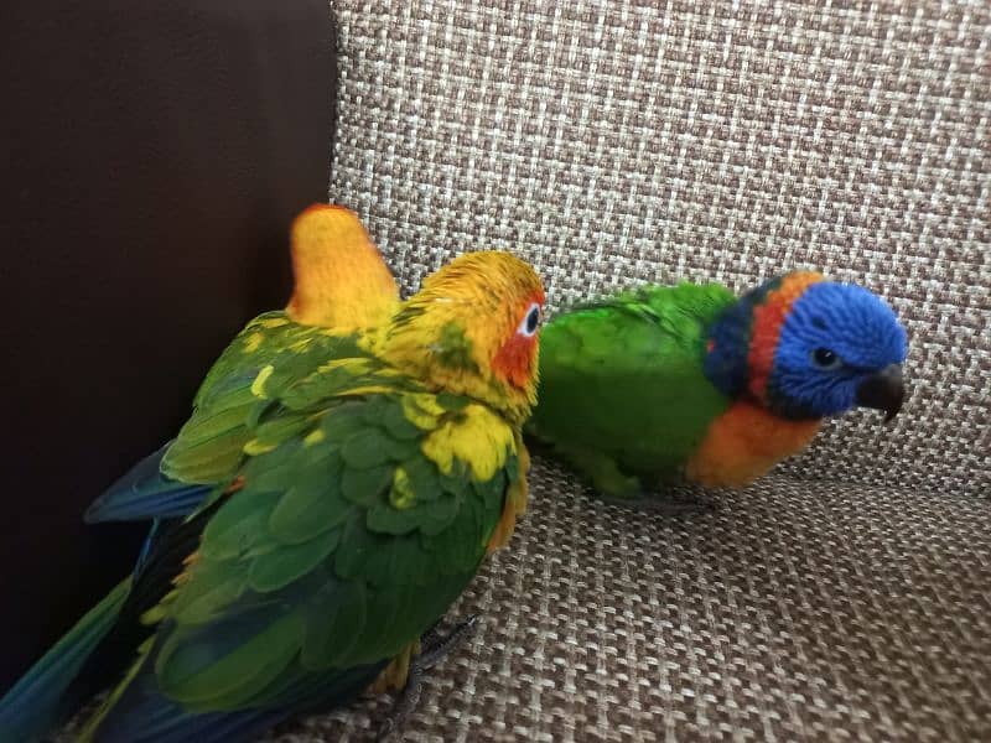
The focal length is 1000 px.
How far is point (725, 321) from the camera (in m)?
0.29
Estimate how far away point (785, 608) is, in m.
0.26
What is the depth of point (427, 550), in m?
0.21
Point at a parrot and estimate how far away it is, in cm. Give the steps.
Location: (707, 378)
Edges: (525, 426), (904, 337)
Apparent size = √((904 − 525)² + (426 − 337)²) = 389 px
True size ≈ 11.5 cm
Distance = focal length × true size / apparent size = 1000 × 11.5 / 389 = 29.6 cm
